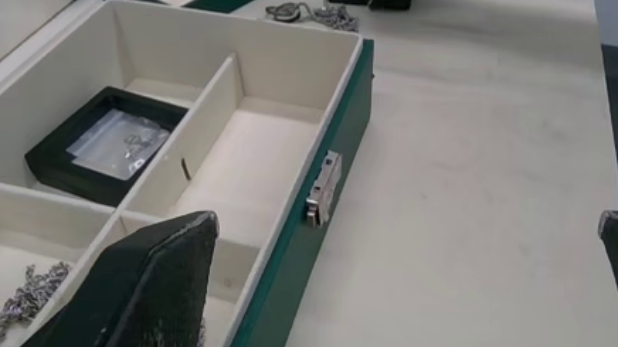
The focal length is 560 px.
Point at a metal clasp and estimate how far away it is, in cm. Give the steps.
Pixel: (319, 200)
Edge pixels: (313, 225), (334, 151)
Apparent size = √((334 − 313)² + (225 − 151)²) = 77 px
Actual size ≈ 3.4 cm
Depth = focal length × actual size ÷ apparent size = 560 × 3.4 ÷ 77 = 24.7 cm
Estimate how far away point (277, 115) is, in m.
0.345
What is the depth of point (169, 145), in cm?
27.8
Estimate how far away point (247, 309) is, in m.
0.193
